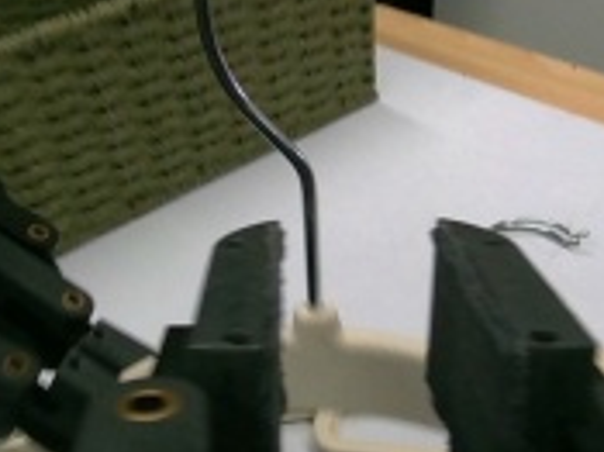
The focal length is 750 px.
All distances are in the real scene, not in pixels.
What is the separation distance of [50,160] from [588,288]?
0.875ft

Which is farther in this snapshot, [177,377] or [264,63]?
[264,63]

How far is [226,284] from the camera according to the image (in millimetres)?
92

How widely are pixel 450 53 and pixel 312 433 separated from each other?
0.395 m

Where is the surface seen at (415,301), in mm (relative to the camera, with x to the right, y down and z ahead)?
(52, 35, 347)

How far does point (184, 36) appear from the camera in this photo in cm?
39.7

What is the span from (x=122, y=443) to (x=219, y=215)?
359 mm

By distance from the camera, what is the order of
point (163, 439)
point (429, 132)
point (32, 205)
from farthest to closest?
point (429, 132), point (32, 205), point (163, 439)

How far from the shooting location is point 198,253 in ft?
1.289

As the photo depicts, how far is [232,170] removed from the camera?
1.496 feet

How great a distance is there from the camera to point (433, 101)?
0.500 meters

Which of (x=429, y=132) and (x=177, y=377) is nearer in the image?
(x=177, y=377)

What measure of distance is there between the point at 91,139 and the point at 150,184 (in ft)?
0.152

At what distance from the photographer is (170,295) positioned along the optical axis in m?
0.368

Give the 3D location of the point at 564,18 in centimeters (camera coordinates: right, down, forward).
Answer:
(55.0, -43.4, 158.1)

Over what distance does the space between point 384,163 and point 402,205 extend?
0.043 m

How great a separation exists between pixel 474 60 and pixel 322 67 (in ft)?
0.575

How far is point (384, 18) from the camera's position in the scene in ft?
2.220

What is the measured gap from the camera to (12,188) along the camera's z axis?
0.369 metres

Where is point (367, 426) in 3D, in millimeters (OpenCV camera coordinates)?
(26, 79, 293)

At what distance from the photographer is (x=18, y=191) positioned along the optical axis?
37.2cm

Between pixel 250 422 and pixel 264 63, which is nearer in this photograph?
pixel 250 422

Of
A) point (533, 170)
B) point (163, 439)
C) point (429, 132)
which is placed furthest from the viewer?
point (429, 132)
